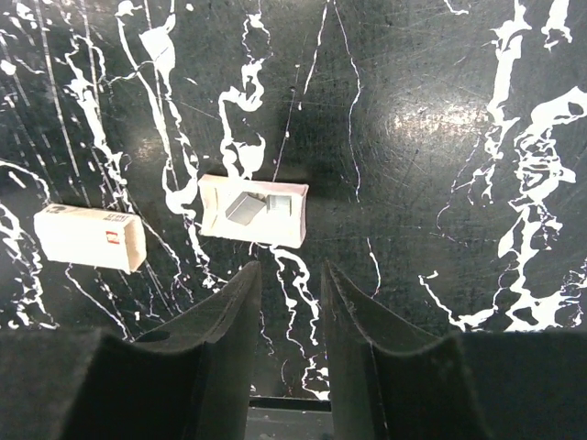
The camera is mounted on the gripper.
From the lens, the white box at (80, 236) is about 20 centimeters away.
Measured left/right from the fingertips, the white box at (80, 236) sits 12 centimeters left.
